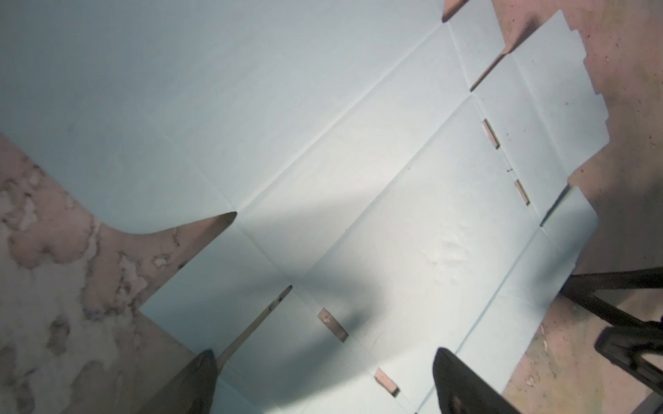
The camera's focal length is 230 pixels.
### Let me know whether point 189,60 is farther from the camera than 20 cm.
no

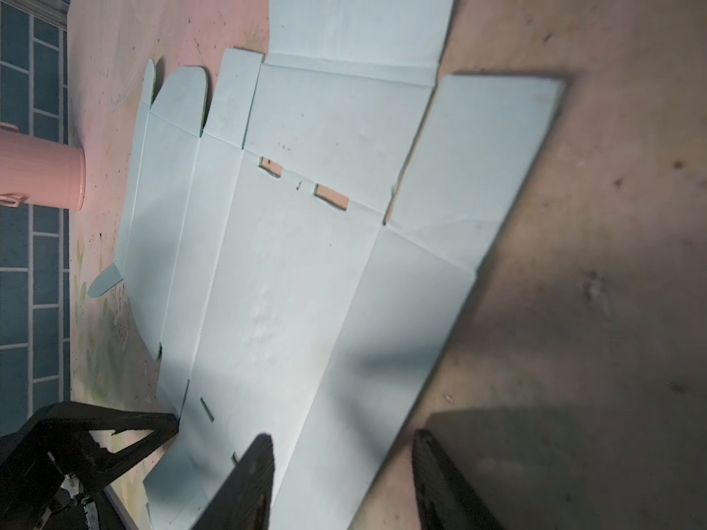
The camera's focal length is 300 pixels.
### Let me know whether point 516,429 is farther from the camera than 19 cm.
no

